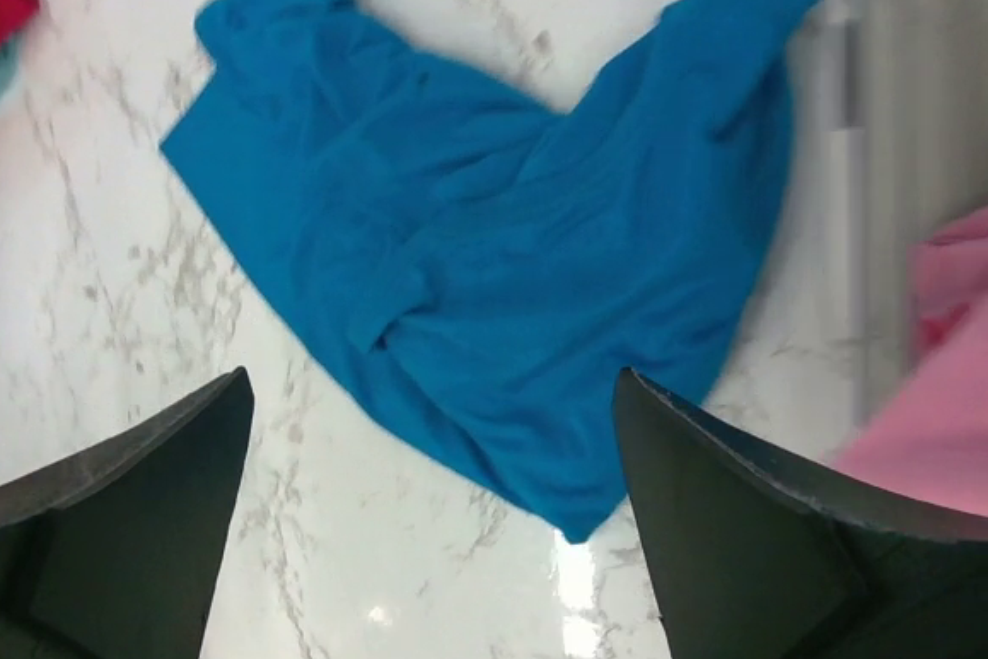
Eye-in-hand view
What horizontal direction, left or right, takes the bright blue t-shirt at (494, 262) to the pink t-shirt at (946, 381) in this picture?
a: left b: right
b
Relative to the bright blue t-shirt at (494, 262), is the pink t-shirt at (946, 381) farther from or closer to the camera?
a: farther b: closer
b
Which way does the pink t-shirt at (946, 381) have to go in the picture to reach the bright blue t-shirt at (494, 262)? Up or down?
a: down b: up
b
